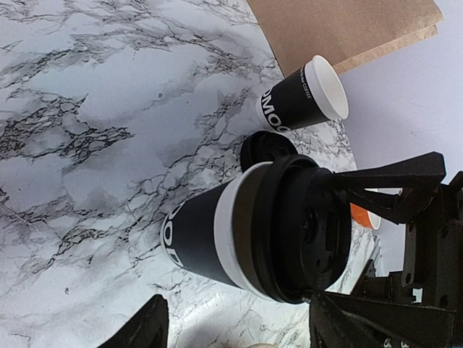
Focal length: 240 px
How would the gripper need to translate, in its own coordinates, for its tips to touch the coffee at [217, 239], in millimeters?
11 mm to the left / 5 mm up / 40 mm forward.
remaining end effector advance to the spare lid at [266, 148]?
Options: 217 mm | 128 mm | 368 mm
217 mm
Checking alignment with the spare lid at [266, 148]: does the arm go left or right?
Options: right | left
right
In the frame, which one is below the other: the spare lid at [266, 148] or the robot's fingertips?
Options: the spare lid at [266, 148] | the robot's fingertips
the robot's fingertips
